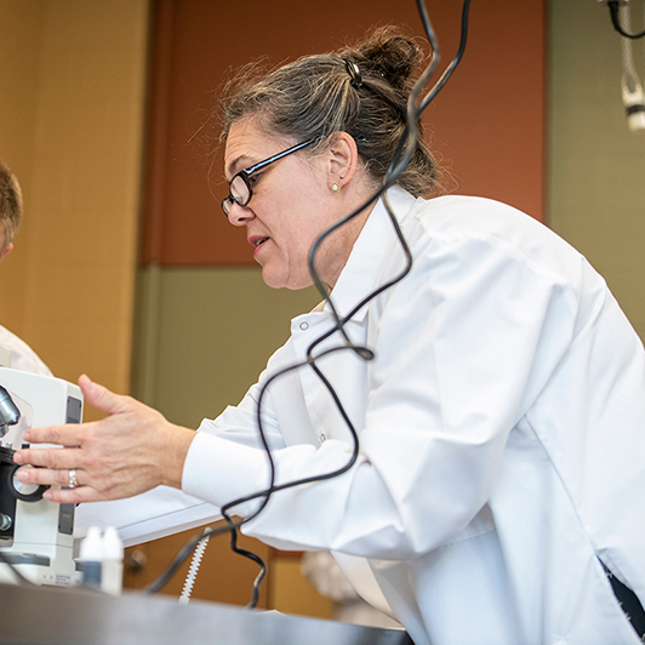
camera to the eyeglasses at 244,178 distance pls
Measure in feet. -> ~5.2 feet
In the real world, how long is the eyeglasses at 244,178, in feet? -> ~0.4 feet
